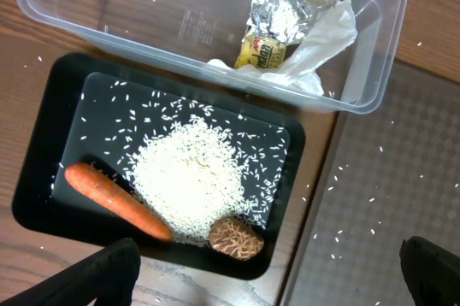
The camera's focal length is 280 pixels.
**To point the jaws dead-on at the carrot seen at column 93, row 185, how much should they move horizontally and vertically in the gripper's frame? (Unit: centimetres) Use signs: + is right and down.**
(-19.2, 8.9)

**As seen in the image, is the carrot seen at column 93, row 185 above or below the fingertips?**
above

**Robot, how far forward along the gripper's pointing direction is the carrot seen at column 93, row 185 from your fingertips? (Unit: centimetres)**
18.2

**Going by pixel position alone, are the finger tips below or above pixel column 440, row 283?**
above

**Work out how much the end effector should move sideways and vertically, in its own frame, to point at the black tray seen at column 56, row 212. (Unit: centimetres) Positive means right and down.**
(-24.9, 12.8)

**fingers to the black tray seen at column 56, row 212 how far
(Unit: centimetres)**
33.5

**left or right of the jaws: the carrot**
left

